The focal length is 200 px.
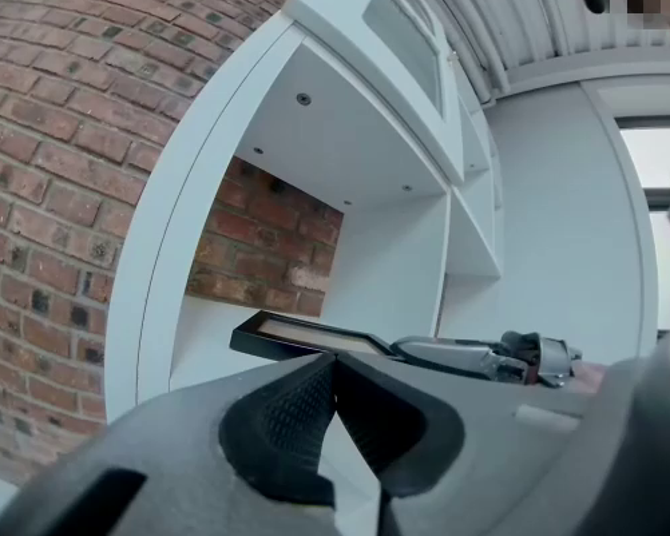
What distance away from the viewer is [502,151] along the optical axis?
0.977 meters

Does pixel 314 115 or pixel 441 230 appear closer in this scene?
pixel 314 115

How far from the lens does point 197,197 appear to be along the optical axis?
7.9cm

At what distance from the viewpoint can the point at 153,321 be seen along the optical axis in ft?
0.230

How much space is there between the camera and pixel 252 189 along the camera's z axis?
375mm

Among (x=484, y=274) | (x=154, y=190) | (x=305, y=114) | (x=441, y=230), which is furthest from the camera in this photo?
(x=484, y=274)

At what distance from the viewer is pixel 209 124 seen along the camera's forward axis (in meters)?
0.077

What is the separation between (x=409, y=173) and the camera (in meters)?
0.238

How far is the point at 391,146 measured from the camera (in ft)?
0.657

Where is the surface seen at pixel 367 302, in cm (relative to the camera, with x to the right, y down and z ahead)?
(5.2, 5.7, 32.4)

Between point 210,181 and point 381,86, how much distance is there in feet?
0.573

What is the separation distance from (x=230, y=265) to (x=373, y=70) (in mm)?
372

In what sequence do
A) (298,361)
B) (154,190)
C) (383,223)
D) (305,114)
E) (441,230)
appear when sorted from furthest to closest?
1. (383,223)
2. (441,230)
3. (305,114)
4. (298,361)
5. (154,190)

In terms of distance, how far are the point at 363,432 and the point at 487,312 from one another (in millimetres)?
885

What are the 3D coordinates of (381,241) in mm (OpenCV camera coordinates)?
(78, -45, 330)

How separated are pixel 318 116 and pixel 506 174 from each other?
1.348 metres

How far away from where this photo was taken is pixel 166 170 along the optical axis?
0.068m

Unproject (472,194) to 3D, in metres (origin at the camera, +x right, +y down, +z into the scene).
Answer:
(0.472, -0.247, 0.585)

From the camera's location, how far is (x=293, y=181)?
1.086ft

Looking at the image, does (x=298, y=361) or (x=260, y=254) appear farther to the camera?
(x=260, y=254)

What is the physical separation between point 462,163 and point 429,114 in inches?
4.25

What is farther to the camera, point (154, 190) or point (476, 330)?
point (476, 330)

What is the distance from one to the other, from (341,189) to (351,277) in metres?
0.157
